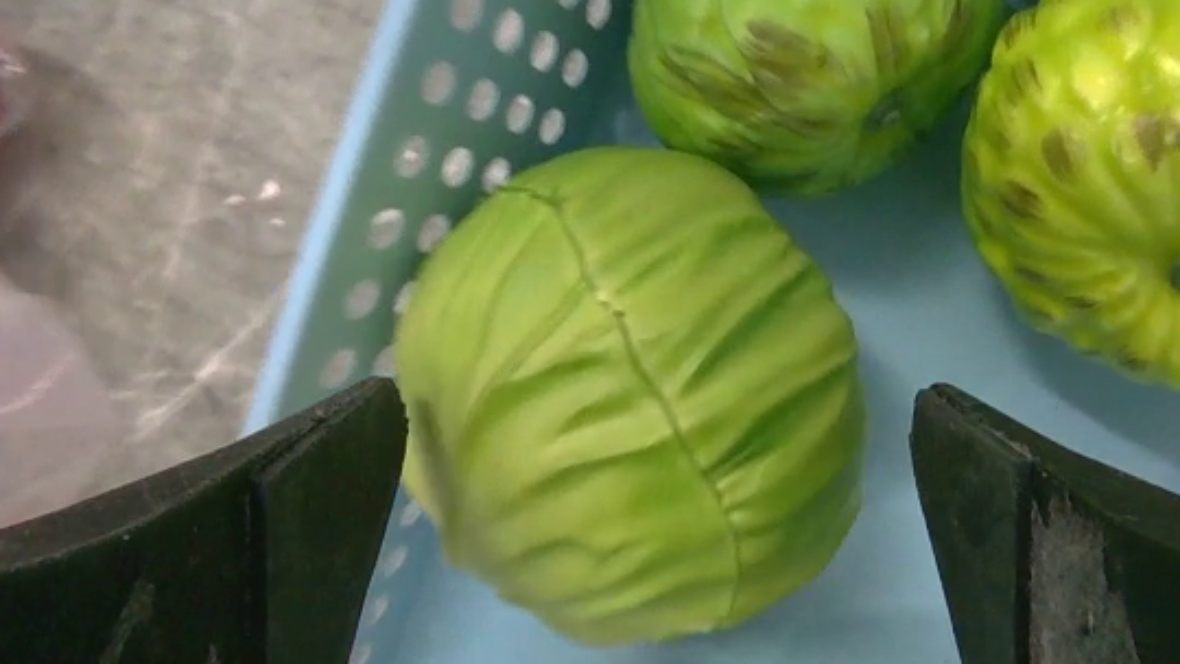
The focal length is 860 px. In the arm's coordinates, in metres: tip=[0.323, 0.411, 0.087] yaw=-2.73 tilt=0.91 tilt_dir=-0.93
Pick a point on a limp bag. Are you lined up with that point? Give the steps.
Limp bag: pixel (44, 416)
Going straight down, the gripper lands at: (671, 392)
Offset right in the image ≈ -0.239 m
Offset up in the image ≈ -0.025 m
Image right, in the arm's axes = (cos(yaw), sin(yaw)) = (cos(-2.73), sin(-2.73)) = (-0.916, -0.400)
Image up, in the arm's axes = (-sin(yaw), cos(yaw)) = (0.400, -0.916)
Move = offset right × image right + offset up × image up = -0.239 × (-0.916, -0.400) + (-0.025) × (0.400, -0.916) = (0.209, 0.119) m
Goal = tip + move = (0.323, 0.411) + (0.209, 0.119) = (0.532, 0.530) m
Length of the move = √(0.209² + 0.119²) = 0.241 m
Lined up (within 0.02 m)? 0.241 ≥ 0.02, so no
